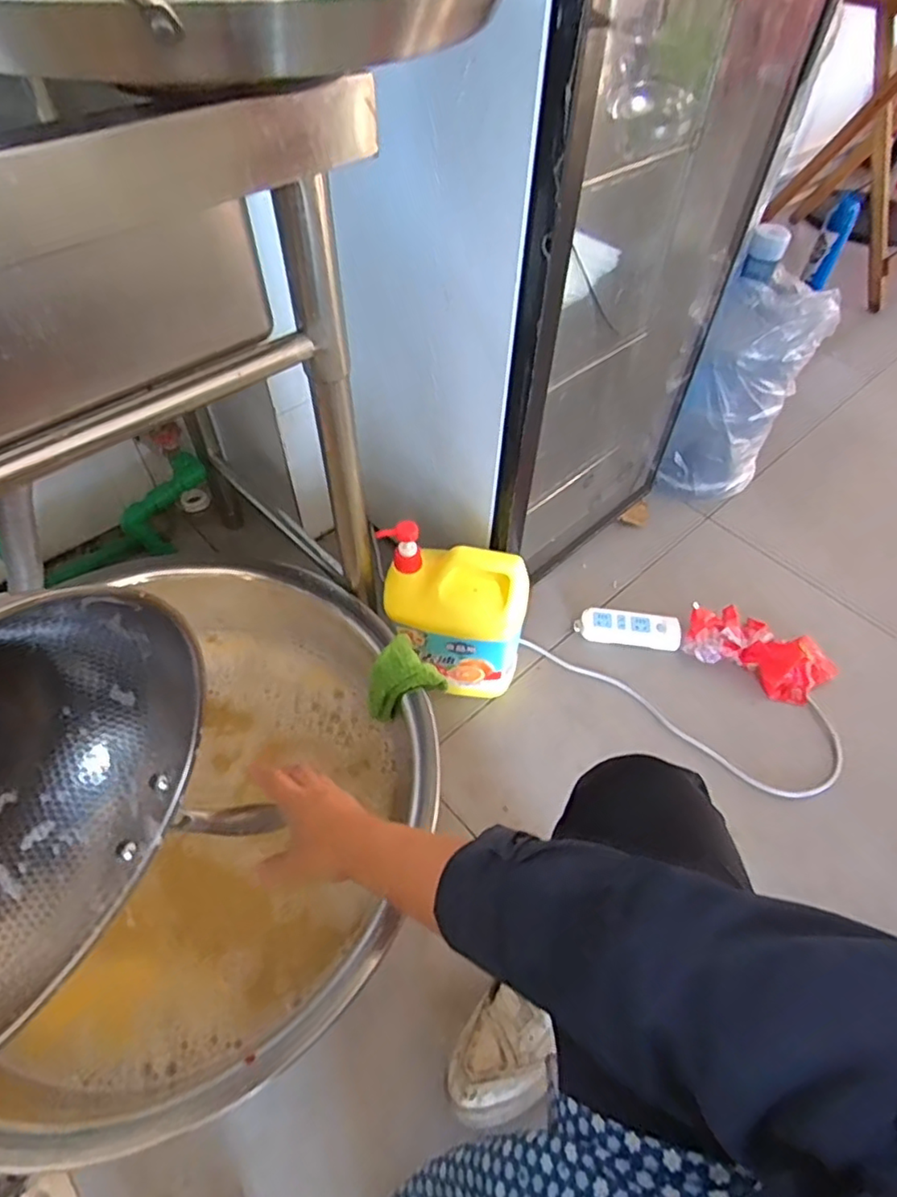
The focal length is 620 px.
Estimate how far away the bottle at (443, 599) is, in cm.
87.3
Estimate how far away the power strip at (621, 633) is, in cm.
104.3
